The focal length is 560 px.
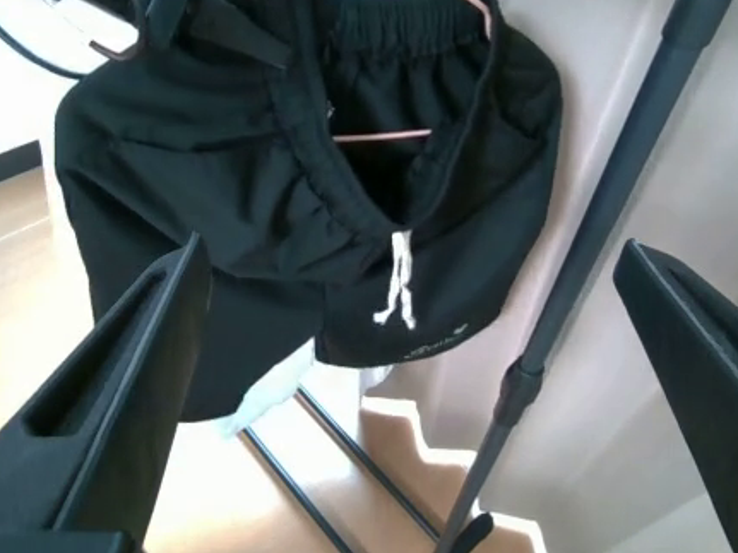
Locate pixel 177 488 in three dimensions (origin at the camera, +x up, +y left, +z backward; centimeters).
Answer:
(-47.3, 42.6, -122.4)

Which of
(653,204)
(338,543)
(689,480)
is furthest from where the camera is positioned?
(338,543)

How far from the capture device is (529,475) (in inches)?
42.36

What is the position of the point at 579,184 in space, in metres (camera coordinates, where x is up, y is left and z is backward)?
(0.111, -0.253, -0.664)

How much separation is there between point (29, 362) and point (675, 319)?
1.634m

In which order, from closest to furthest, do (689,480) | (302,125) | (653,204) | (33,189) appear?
1. (302,125)
2. (653,204)
3. (689,480)
4. (33,189)

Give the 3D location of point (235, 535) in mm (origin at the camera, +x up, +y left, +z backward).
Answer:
(-550, 283, -1167)

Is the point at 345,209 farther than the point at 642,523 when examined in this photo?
No

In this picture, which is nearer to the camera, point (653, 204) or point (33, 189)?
point (653, 204)

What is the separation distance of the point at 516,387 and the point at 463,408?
2.291 ft

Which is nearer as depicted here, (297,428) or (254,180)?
(254,180)

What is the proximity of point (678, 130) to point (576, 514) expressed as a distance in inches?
33.04

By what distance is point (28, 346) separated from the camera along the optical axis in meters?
1.467

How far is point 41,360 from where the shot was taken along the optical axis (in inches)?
56.64

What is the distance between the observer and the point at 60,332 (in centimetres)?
150.9

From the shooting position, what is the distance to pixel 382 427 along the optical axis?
4.377ft

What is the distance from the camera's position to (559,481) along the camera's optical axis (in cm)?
105.0

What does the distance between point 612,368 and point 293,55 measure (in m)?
0.624

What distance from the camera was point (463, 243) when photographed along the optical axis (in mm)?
483

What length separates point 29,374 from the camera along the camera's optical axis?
4.611 ft

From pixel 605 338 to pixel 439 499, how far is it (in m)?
0.675

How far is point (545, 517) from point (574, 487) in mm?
171

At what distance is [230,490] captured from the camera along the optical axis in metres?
1.231
